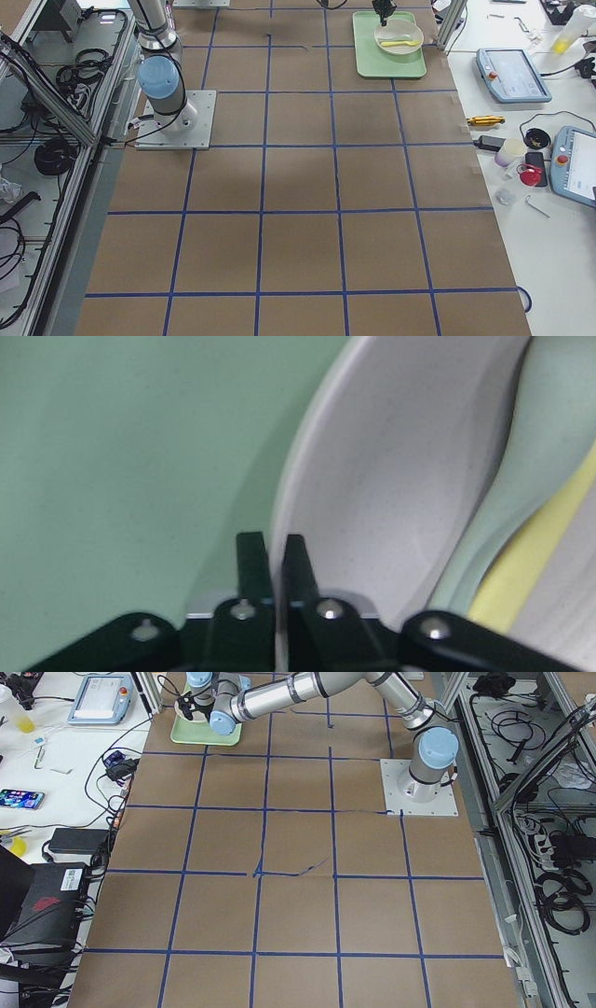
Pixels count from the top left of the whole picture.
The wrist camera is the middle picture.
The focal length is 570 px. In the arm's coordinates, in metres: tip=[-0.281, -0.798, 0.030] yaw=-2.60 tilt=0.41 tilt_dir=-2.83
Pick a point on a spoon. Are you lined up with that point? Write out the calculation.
Spoon: pixel (544, 449)
Spot straight below the gripper: (241, 539)
Error right in the image ≈ 0.086 m
Error up in the image ≈ 0.027 m
Image right, in the arm's axes = (cos(yaw), sin(yaw)) = (cos(-2.60), sin(-2.60)) = (-0.857, -0.516)
Image up, in the arm's axes = (-sin(yaw), cos(yaw)) = (0.516, -0.857)
Move = error right × image right + error up × image up = 0.086 × (-0.857, -0.516) + 0.027 × (0.516, -0.857) = (-0.060, -0.068) m
Goal = tip + move = (-0.281, -0.798) + (-0.060, -0.068) = (-0.341, -0.866) m
Distance to move = √((-0.060)² + (-0.068)²) = 0.091 m
Lined up (within 0.02 m)? 0.091 ≥ 0.02, so no
